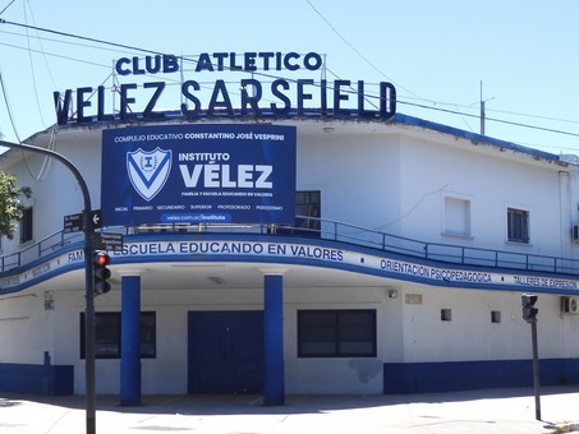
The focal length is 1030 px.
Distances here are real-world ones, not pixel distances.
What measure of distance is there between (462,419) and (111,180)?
33.1ft

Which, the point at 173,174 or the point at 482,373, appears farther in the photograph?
the point at 482,373

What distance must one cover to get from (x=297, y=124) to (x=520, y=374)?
1095 centimetres

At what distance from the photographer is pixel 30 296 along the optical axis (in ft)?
105

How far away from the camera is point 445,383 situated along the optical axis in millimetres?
29659

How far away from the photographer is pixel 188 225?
2503 cm

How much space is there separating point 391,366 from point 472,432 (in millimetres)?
8980

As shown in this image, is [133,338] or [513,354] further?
[513,354]

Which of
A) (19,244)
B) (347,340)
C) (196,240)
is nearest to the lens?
(196,240)

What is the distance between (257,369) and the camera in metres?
29.2

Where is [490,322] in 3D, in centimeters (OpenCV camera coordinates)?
(613, 322, 3158)

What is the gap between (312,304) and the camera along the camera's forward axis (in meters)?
28.8

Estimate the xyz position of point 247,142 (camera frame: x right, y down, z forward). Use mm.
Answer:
(-1029, -1819, 25163)

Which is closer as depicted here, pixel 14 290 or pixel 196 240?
pixel 196 240

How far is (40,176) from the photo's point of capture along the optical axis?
31680 mm

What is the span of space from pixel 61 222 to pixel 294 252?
8.48 meters

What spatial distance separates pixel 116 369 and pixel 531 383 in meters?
13.0

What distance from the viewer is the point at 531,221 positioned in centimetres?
3409

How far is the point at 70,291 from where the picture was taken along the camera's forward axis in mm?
29991

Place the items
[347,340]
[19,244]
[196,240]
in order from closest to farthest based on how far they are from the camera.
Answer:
[196,240], [347,340], [19,244]

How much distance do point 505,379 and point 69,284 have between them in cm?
1354

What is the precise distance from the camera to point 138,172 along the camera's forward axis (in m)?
25.1

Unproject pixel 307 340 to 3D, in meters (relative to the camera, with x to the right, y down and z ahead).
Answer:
(0.50, 3.45, 28.78)
